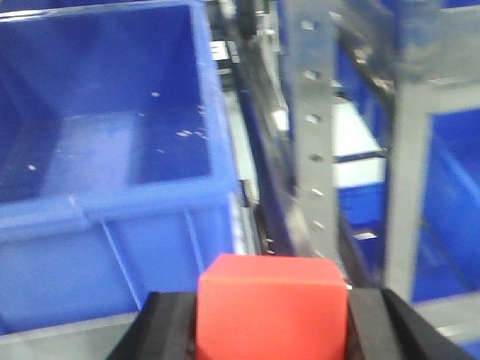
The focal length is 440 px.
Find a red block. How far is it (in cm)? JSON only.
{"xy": [272, 313], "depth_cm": 9.8}
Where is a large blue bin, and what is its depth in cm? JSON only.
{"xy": [109, 174], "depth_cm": 65.9}
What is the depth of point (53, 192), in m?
0.650
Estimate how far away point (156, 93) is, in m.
0.767
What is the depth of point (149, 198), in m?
0.360
